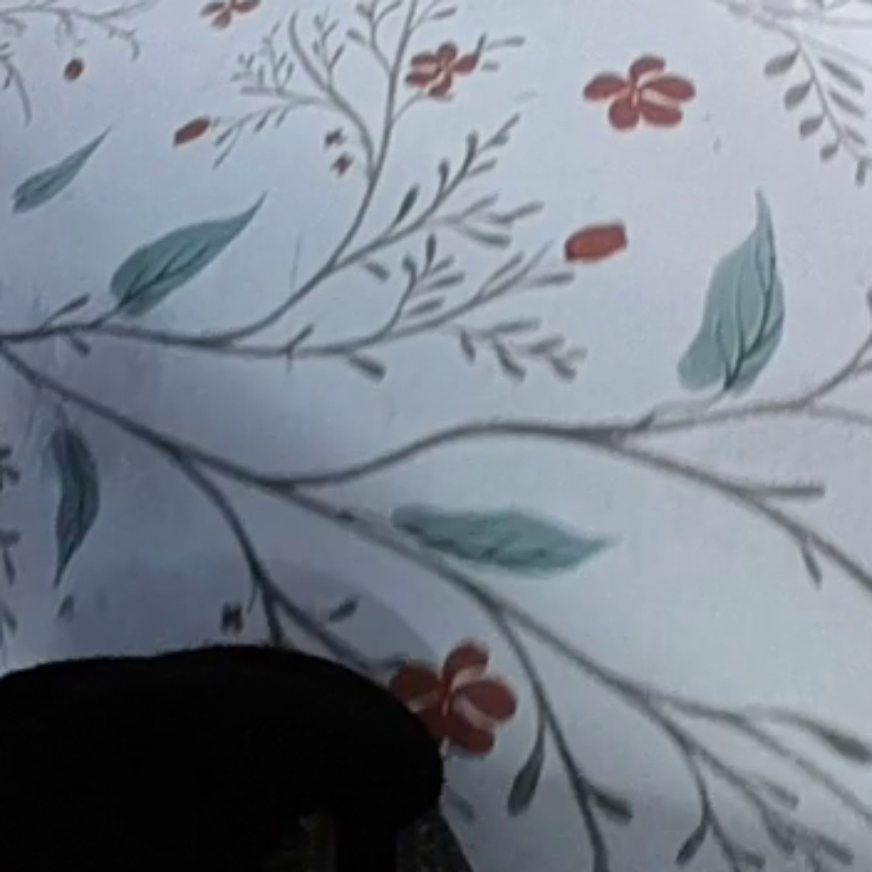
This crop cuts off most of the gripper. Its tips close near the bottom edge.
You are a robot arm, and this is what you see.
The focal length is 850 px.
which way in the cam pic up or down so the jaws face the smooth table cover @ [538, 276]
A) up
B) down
A

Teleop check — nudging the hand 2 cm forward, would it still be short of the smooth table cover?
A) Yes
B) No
A

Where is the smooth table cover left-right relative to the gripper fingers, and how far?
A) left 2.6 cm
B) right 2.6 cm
B

